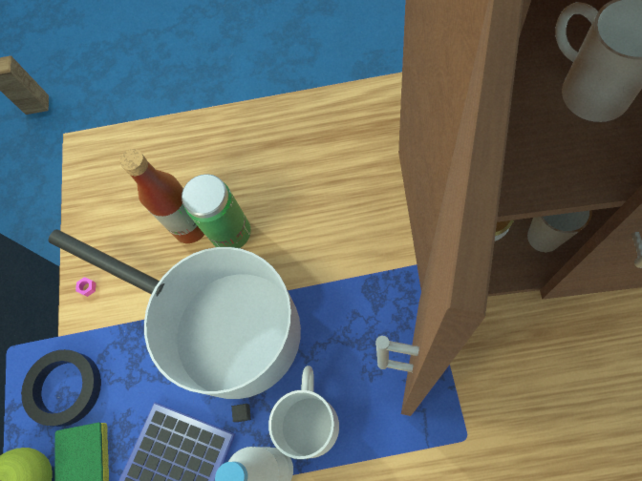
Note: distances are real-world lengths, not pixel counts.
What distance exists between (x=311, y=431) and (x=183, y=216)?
0.366 m

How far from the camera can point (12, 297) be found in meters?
1.387

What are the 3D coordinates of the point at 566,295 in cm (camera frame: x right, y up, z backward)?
(36.2, -8.1, -81.7)

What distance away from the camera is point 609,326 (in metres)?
0.807

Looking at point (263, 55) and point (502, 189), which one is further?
point (263, 55)

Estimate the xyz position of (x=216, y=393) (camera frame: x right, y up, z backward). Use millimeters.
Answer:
(-133, -196, -719)

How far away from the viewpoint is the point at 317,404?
809mm

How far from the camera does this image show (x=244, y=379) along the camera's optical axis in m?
0.833

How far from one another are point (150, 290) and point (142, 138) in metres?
0.347

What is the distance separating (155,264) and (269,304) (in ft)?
0.675

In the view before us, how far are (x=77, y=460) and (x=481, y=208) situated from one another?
0.778 metres

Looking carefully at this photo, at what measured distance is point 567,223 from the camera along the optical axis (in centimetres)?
81.4

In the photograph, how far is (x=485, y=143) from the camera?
8.88 inches

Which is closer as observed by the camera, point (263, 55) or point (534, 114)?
point (534, 114)

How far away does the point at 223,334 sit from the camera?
2.822 feet

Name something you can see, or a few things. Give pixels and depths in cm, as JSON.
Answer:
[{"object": "mug", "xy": [608, 71], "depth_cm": 49.9}, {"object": "nut", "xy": [89, 289], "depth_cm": 90.0}, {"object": "pot", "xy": [211, 318], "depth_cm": 87.1}]

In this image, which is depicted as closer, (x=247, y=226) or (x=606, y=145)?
(x=606, y=145)

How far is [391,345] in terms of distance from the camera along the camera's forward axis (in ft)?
1.512
